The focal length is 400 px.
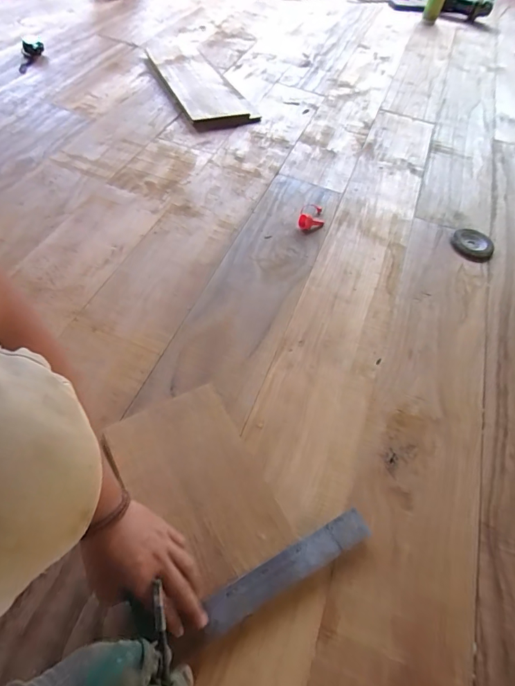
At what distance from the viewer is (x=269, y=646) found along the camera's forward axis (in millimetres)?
478

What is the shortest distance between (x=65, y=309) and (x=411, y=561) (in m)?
0.66

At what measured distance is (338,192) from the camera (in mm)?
1024

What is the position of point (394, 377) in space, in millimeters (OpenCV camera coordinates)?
(232, 57, 715)

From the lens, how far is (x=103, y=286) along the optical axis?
732 mm

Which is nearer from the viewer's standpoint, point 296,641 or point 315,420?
point 296,641

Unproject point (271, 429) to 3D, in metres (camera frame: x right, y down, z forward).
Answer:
(0.019, 0.131, 0.626)

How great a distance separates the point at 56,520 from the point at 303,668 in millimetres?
407

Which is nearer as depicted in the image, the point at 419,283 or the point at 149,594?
the point at 149,594

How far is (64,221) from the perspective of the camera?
81.6 cm

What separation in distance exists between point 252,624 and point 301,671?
0.07 meters

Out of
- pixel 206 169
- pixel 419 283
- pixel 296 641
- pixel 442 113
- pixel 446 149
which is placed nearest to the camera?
pixel 296 641

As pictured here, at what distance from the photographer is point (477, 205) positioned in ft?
3.58

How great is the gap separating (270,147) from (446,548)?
996 mm

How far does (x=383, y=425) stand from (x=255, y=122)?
0.94m

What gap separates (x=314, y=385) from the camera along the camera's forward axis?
0.68 meters

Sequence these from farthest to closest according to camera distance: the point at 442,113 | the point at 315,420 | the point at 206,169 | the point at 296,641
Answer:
1. the point at 442,113
2. the point at 206,169
3. the point at 315,420
4. the point at 296,641

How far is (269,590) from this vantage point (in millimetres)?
492

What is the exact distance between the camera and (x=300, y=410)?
65.3cm

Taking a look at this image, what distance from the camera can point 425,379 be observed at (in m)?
0.72

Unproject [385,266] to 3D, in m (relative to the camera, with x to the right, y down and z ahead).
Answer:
(0.275, -0.169, 0.897)

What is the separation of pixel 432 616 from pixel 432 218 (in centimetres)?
83.9

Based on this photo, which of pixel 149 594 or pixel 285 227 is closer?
pixel 149 594
